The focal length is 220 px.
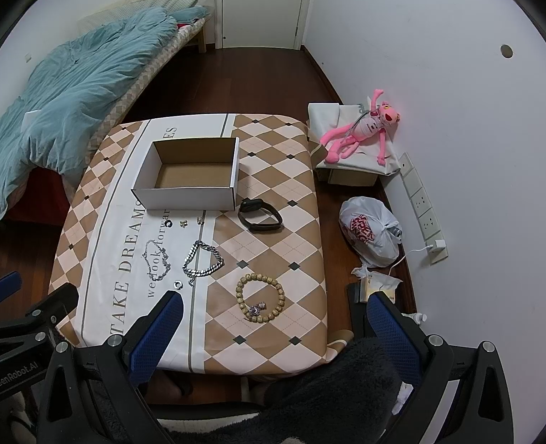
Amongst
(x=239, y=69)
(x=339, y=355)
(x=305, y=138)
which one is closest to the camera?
(x=339, y=355)

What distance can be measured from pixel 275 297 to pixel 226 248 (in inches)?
4.46

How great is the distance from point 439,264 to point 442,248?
0.065 m

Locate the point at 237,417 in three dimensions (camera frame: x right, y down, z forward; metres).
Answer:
(-0.059, 0.320, 0.251)

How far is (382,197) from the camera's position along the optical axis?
3.055ft

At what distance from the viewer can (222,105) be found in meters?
1.264

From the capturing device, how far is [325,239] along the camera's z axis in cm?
87.6

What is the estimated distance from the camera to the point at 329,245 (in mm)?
866

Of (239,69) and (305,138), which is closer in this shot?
(305,138)

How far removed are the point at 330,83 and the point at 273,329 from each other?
169.9 cm

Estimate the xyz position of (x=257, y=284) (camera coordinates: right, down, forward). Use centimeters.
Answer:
(-2.5, 9.8, 33.8)

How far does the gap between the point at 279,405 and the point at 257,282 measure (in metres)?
0.209

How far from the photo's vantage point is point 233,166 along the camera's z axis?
1.154 feet

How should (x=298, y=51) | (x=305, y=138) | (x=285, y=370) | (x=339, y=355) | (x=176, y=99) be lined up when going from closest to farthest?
(x=285, y=370) → (x=339, y=355) → (x=305, y=138) → (x=176, y=99) → (x=298, y=51)

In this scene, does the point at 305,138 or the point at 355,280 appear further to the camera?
the point at 355,280

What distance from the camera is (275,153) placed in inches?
18.49

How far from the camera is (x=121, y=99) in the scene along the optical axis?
580mm

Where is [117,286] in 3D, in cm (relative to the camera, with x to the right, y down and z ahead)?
(-27.4, 11.0, 30.5)

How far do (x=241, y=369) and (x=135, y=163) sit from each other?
1.566 ft

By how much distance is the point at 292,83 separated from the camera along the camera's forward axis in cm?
148.6

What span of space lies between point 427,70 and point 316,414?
1.002m

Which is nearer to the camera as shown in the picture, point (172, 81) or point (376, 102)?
point (376, 102)

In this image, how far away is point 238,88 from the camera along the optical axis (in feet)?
4.525
